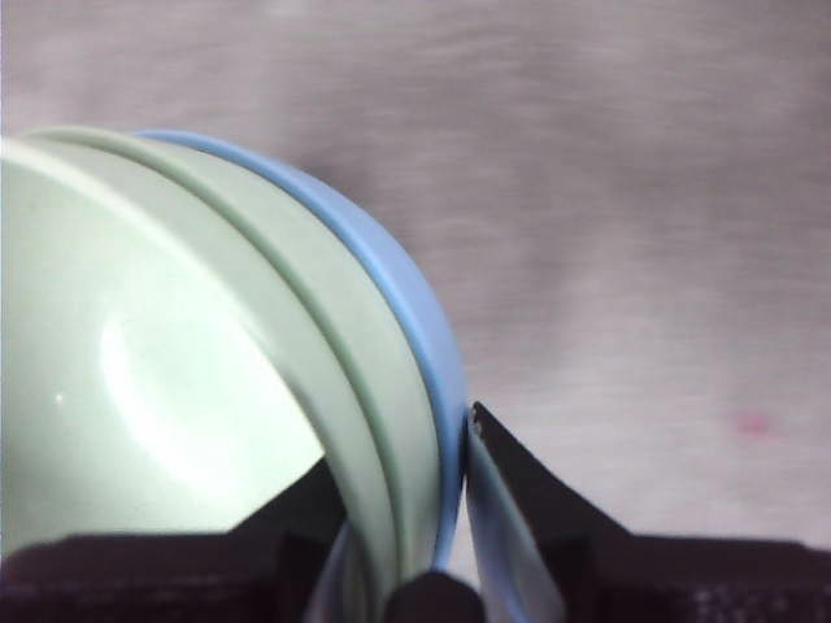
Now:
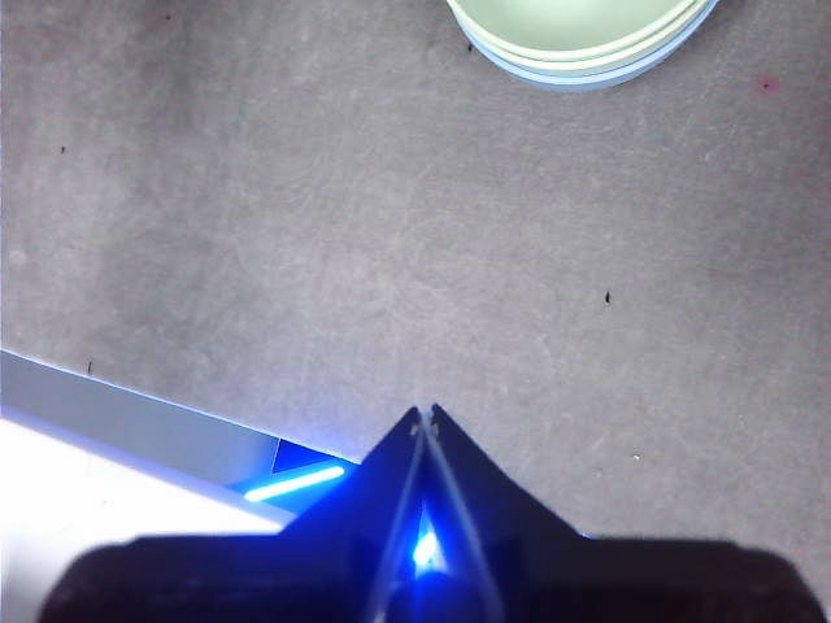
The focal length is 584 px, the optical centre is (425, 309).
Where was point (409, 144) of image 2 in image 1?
hidden
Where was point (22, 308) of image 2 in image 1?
out of view
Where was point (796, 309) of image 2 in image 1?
out of view
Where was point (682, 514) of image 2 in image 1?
out of view
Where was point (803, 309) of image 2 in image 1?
out of view
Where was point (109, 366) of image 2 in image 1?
out of view
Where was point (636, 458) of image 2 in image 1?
out of view
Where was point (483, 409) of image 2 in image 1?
out of view
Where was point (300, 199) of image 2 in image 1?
out of view
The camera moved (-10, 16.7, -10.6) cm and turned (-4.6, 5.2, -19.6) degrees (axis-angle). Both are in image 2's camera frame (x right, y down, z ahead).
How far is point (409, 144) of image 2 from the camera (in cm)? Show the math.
Match in image 1: hidden, so can't triangulate
Depth by eye ≈ 35.5 cm
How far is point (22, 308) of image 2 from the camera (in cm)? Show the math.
Match in image 1: out of view, so can't triangulate
Depth by eye ≈ 43.1 cm
